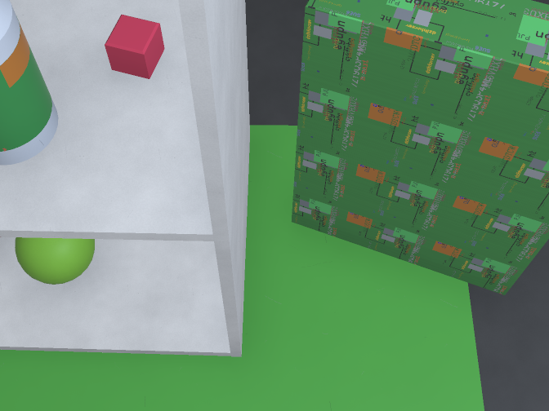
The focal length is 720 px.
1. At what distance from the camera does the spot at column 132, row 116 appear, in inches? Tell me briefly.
Around 17.8 in.
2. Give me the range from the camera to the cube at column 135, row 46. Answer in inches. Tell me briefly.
Roughly 17.5 in.
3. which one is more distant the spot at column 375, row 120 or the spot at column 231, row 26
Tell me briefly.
The spot at column 375, row 120 is farther.
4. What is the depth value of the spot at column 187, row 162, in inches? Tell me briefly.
Depth: 17.2 in.
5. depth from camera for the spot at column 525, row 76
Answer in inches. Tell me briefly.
16.5 in, roughly.
